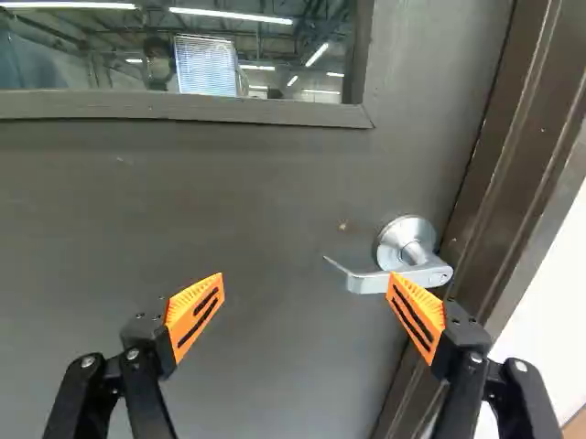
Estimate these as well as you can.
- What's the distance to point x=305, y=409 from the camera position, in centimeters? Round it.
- About 42 cm from the camera.
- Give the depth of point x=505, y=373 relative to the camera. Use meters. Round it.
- 0.10 m or so.
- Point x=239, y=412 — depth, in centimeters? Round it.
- 38 cm from the camera.
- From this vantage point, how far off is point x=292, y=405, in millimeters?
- That's 406 mm.
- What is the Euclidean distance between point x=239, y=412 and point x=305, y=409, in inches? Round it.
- The distance is about 5 in.
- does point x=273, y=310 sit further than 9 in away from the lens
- yes
